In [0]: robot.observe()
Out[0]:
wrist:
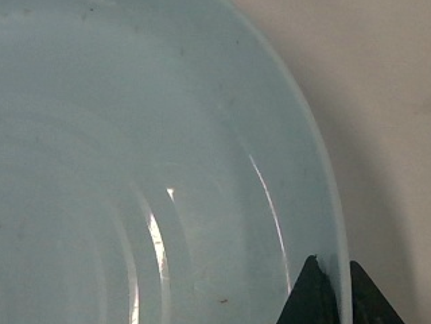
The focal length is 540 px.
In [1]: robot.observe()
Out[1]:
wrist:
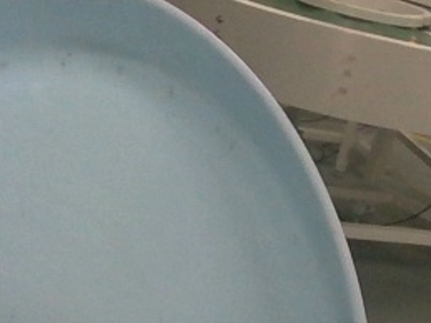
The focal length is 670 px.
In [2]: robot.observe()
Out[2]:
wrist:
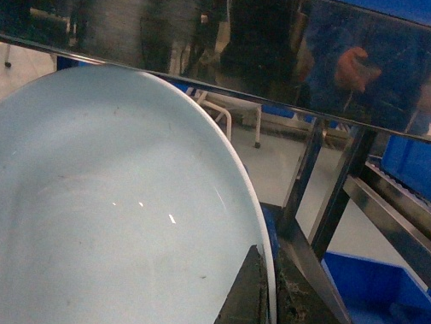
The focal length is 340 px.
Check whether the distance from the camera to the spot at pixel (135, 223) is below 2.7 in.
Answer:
no
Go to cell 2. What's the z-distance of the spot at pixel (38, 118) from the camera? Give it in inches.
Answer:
6.0 in
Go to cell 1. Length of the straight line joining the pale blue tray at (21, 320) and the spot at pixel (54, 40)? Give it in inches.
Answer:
2.3 in
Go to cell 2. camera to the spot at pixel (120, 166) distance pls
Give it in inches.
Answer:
5.5 in
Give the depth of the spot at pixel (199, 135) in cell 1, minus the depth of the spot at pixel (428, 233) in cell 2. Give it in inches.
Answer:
-17.7 in
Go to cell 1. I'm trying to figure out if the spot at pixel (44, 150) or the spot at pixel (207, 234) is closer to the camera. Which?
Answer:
the spot at pixel (207, 234)
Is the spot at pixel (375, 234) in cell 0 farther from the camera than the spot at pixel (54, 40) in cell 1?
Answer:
no
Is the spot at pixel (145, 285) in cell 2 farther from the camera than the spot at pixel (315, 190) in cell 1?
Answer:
yes
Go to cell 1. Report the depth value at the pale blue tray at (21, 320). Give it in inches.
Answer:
5.3 in
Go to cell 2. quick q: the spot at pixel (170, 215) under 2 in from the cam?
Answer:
no
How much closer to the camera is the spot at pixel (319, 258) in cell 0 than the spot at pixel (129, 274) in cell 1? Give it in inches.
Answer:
1.4 in
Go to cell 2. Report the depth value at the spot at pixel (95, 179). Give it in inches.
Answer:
5.7 in
